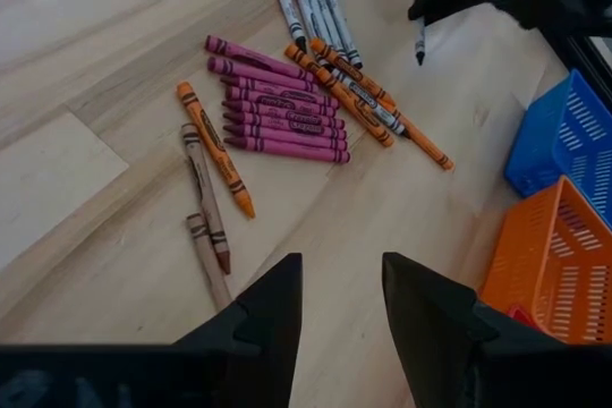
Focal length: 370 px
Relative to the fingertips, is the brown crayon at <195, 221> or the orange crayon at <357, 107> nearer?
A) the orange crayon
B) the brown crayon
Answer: B) the brown crayon
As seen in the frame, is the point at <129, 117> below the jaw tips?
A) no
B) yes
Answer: A) no
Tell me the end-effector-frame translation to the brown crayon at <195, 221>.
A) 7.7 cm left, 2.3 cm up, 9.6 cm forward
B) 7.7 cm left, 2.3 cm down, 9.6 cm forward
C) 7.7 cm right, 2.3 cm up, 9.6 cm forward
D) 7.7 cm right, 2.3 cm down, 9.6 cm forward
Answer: B) 7.7 cm left, 2.3 cm down, 9.6 cm forward
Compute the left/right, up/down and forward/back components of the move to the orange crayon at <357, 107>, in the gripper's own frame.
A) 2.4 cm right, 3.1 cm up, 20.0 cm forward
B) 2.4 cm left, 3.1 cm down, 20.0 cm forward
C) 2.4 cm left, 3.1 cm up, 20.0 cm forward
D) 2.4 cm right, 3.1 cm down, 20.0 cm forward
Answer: A) 2.4 cm right, 3.1 cm up, 20.0 cm forward
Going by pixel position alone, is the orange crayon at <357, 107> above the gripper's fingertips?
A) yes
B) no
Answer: A) yes
